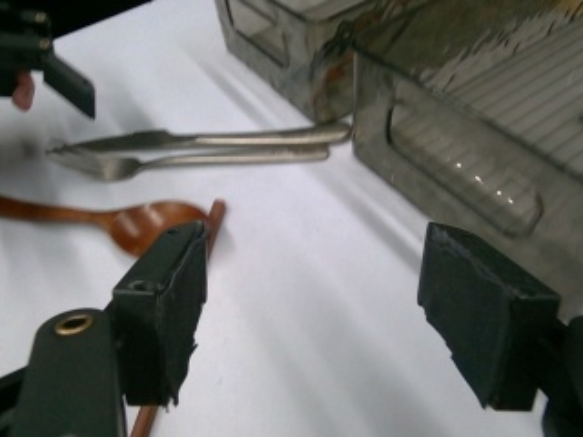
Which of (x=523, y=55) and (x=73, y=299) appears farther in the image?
(x=523, y=55)

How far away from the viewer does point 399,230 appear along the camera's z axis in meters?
0.219

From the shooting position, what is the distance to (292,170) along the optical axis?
0.838 ft

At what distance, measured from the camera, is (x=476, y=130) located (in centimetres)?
15.9

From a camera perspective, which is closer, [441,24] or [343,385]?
[343,385]

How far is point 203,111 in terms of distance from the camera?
0.304m

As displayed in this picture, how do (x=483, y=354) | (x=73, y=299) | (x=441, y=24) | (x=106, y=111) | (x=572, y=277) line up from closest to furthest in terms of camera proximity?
1. (x=483, y=354)
2. (x=572, y=277)
3. (x=73, y=299)
4. (x=441, y=24)
5. (x=106, y=111)

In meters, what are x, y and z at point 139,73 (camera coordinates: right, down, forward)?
(-0.137, -0.130, 0.349)

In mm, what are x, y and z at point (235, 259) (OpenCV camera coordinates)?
(-31, 23, 220)

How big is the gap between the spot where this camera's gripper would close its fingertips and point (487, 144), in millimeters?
94

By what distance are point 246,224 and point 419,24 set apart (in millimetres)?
151

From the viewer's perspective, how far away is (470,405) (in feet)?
0.542

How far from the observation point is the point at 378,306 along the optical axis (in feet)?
0.640

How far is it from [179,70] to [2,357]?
0.257 meters

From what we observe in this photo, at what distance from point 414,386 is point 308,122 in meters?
0.182

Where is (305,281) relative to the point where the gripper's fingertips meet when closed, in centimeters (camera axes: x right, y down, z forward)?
(0.3, 2.4, 9.5)

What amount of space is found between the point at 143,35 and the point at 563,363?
1.421 feet

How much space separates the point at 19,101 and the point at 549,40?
0.374 m

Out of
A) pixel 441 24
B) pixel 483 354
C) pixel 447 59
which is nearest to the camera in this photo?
pixel 483 354

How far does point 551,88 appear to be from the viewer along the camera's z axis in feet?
0.903

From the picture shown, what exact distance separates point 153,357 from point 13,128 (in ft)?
1.128

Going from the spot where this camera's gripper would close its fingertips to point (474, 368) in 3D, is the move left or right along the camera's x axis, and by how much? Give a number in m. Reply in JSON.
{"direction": "right", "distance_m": 0.033}

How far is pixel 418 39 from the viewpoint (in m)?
0.233

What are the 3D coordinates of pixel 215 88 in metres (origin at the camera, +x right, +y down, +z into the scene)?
(-0.062, -0.107, 0.321)

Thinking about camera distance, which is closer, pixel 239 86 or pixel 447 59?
pixel 447 59

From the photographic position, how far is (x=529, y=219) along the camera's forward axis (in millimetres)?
161

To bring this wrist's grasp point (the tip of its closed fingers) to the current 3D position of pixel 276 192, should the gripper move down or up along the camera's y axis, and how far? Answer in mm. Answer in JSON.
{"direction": "up", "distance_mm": 25}
